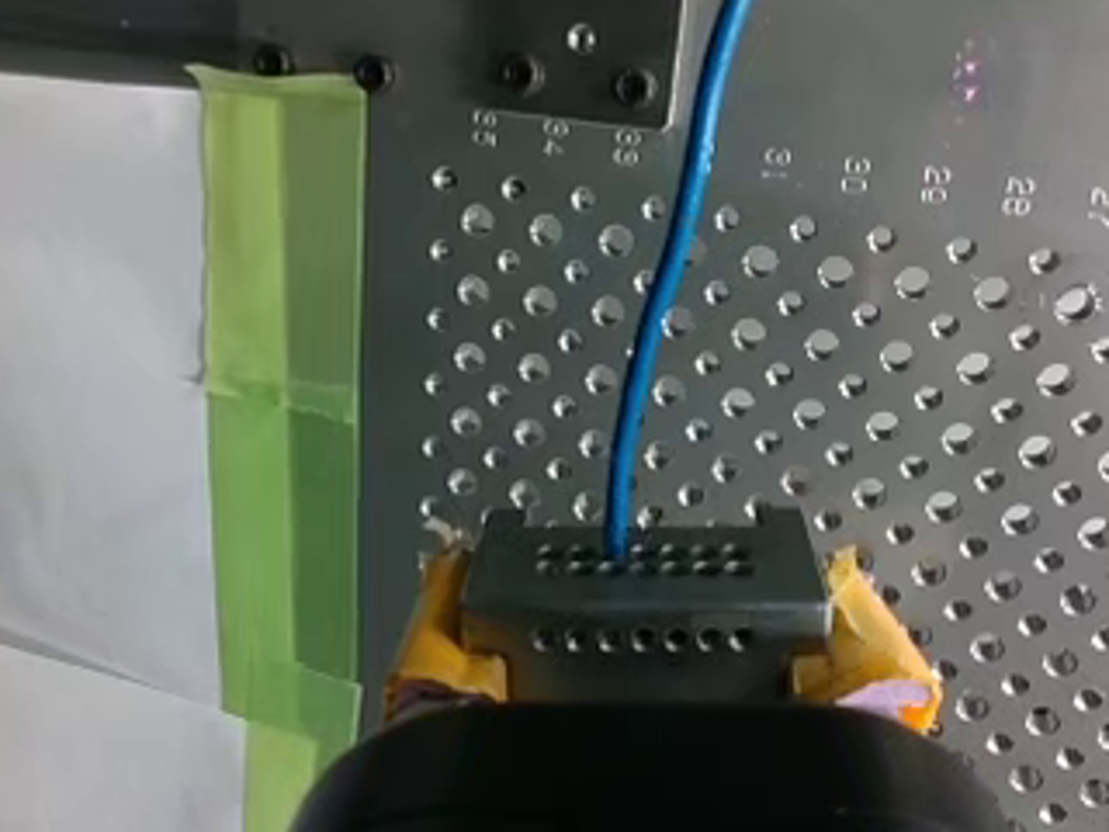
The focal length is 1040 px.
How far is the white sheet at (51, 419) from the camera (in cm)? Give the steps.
Real size ≈ 19.8 cm
Edge pixels: (51, 81), (51, 650)
Size in pixels = 650 - 81 = 569 px
Depth = focal length · real size / size in pixels = 1040 · 19.8 / 569 = 36.2 cm
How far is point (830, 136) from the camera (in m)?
0.265
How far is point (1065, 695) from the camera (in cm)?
30.0
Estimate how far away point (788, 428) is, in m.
0.292
